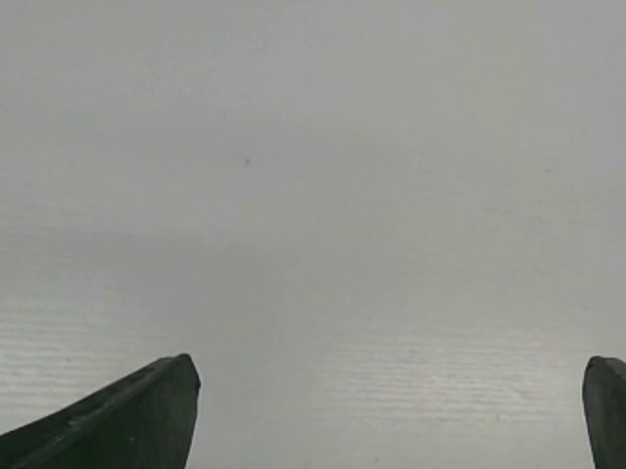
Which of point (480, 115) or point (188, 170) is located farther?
point (480, 115)

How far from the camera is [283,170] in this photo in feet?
1.054

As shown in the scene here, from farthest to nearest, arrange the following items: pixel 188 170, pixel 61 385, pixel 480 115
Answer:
pixel 480 115 → pixel 188 170 → pixel 61 385

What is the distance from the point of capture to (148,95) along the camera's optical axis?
31.8 cm

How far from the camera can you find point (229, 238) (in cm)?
30.8

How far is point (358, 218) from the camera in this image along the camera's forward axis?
32.2cm

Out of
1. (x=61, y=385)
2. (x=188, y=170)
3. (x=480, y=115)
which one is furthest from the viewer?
(x=480, y=115)

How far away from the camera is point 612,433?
12.3cm

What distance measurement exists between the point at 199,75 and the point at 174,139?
0.032 metres

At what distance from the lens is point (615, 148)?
1.196ft

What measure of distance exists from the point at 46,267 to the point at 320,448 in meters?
0.128

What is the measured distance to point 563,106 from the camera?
0.364 m

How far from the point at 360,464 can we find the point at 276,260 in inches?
3.66

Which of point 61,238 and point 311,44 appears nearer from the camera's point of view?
point 61,238

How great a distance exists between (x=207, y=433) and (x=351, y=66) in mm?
178

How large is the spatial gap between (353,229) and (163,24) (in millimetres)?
120

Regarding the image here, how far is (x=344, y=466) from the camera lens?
0.290 metres

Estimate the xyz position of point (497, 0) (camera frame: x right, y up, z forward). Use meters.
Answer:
(0.096, 0.122, 0.373)

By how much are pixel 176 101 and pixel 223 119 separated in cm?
2.1

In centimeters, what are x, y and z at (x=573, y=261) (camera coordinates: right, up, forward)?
(12.9, -1.3, 34.0)

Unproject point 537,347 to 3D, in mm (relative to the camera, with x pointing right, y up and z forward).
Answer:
(105, -53, 323)

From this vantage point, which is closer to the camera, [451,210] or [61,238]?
[61,238]

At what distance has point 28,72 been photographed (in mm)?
310
